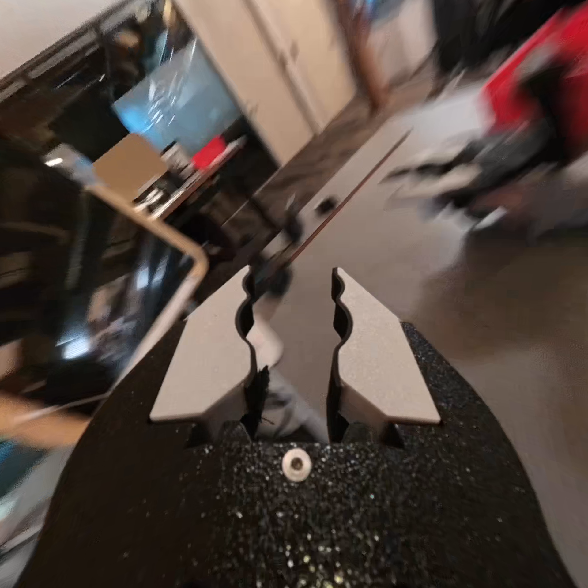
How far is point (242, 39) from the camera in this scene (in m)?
3.377

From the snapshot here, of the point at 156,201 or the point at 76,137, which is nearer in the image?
the point at 76,137

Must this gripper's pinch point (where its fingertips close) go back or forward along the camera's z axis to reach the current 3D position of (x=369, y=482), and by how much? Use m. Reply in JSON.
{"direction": "back", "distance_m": 0.105}

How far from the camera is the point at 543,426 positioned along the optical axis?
0.207m

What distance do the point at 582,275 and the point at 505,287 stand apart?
6.2cm

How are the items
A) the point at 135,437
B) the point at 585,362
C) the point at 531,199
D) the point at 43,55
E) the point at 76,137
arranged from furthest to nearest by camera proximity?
1. the point at 43,55
2. the point at 76,137
3. the point at 531,199
4. the point at 585,362
5. the point at 135,437

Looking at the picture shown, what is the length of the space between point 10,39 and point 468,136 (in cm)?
411.2

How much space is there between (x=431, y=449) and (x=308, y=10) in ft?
18.497

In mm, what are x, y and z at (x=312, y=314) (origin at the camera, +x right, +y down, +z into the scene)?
(34, 37, 451)

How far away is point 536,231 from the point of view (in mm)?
317

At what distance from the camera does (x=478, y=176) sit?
0.282 metres

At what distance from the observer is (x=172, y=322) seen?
38.1 cm

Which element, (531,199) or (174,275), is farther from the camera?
(174,275)

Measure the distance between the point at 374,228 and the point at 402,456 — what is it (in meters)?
0.509

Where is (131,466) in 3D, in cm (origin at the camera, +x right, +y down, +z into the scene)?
(-3.5, 3.7, 5.3)

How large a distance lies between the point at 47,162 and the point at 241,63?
170.74 inches

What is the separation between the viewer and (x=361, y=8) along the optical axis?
2.659 meters

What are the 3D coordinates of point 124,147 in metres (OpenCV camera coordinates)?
(-0.904, -0.783, 1.316)

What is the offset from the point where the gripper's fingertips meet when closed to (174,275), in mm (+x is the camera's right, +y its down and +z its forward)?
(-207, -17, 274)

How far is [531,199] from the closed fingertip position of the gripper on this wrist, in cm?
33.0

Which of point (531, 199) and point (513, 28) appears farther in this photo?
point (513, 28)

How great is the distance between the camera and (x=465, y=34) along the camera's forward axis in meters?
1.502

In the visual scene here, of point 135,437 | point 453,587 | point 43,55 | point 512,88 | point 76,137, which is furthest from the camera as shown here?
point 43,55

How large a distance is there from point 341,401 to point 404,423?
0.018 meters

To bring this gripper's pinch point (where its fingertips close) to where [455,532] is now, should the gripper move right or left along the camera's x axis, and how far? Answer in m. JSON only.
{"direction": "right", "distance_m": 0.027}

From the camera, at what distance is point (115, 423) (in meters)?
0.060

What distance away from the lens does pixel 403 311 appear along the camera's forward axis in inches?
13.81
